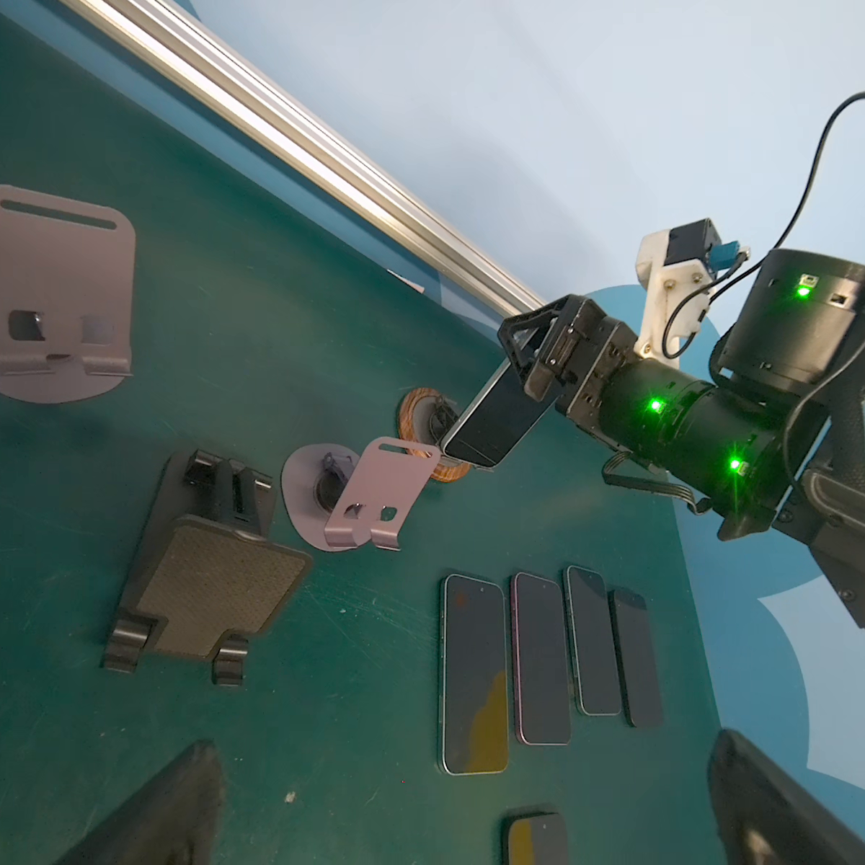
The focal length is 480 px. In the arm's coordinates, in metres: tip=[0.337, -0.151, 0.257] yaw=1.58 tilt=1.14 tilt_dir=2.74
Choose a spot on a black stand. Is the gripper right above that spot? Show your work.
Black stand: pixel (209, 578)
Spot straight below the gripper: (147, 773)
Error right in the image ≈ -0.010 m (measured in the arm's xy plane; from this camera angle, the point appears right of the landing spot)
Error up in the image ≈ 0.076 m
Image right, in the arm's axes = (cos(yaw), sin(yaw)) = (cos(1.58), sin(1.58)) = (-0.009, 1.000)
Image up, in the arm's axes = (-sin(yaw), cos(yaw)) = (-1.000, -0.009)
Move = error right × image right + error up × image up = -0.010 × (-0.009, 1.000) + 0.076 × (-1.000, -0.009) = (-0.076, -0.011) m
Target = tip + move = (0.337, -0.151) + (-0.076, -0.011) = (0.261, -0.162) m
Distance to move = √((-0.076)² + (-0.011)²) = 0.077 m
Lined up (within 0.02 m)? 0.077 ≥ 0.02, so no
